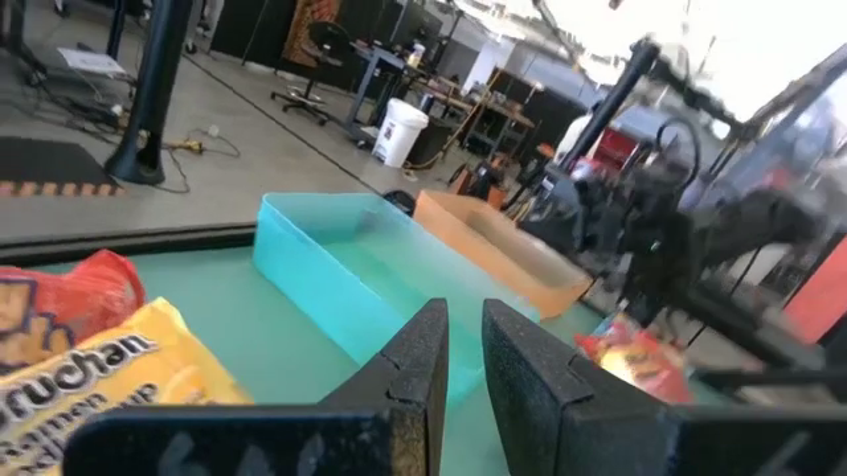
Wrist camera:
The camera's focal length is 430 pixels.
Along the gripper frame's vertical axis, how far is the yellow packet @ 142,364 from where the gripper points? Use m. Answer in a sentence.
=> The up/down move of the end effector in its own frame that lines it up with the yellow packet @ 142,364 is 0.070 m down.
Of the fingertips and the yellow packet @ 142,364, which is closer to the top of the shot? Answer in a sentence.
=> The fingertips are nearer the top of the shot than the yellow packet @ 142,364.
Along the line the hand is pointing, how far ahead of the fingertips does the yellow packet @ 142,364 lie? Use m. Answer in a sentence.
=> Along the tool axis, the yellow packet @ 142,364 sits beyond the tool tip by 0.076 m.
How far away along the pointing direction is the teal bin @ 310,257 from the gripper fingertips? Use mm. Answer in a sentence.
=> For the fingertips to be even with the teal bin @ 310,257, the arm must advance 242 mm.
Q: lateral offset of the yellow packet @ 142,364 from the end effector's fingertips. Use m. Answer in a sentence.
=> I need to move sideways to line up with the yellow packet @ 142,364, and the move is 0.148 m to the left.
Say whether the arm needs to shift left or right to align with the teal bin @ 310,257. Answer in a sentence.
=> To line up with the teal bin @ 310,257, the gripper must shift left.
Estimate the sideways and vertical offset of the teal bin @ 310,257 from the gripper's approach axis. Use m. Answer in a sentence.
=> To line the gripper up with the teal bin @ 310,257 in its own frame, it should move 0.110 m to the left and 0.081 m down.
